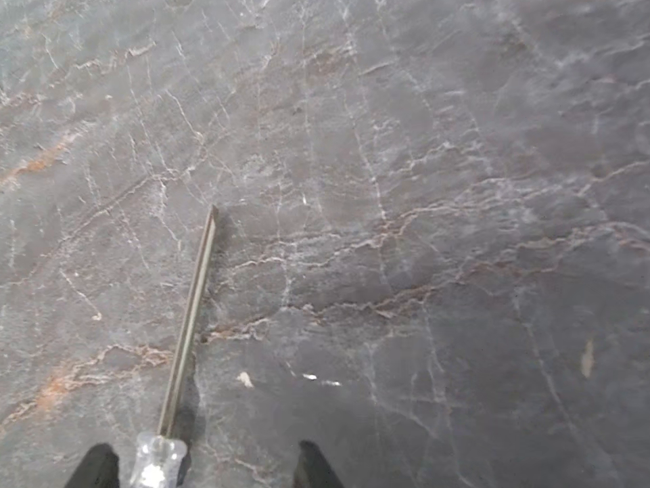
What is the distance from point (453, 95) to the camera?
153 millimetres

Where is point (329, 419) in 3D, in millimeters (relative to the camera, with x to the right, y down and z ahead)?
(-1, 46, 134)

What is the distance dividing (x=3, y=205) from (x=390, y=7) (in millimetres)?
184

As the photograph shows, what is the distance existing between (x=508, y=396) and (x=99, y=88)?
18.9 cm

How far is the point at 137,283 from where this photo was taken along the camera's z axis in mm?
159

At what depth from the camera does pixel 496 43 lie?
15.5 cm

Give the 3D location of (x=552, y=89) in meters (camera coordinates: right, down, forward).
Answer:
(0.061, -0.041, 0.147)

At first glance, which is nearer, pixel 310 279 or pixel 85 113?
pixel 310 279

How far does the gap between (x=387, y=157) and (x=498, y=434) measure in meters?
0.076

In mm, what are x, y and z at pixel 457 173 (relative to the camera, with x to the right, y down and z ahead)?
(36, -20, 146)

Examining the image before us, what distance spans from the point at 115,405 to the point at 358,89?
0.131 m

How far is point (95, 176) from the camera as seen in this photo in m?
0.177

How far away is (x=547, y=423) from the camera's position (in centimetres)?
12.6

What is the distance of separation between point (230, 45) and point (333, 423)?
136mm

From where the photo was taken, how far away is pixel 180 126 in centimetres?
17.4

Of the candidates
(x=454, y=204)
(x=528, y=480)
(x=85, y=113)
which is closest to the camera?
(x=528, y=480)

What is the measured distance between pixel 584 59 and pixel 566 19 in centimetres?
1.4

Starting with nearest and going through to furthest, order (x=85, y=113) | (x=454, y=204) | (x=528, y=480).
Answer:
(x=528, y=480) → (x=454, y=204) → (x=85, y=113)

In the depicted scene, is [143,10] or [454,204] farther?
[143,10]

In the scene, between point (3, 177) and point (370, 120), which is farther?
point (3, 177)

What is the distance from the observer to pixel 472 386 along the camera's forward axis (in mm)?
131

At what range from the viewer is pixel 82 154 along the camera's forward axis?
182 mm

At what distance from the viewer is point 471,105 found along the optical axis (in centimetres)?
15.1
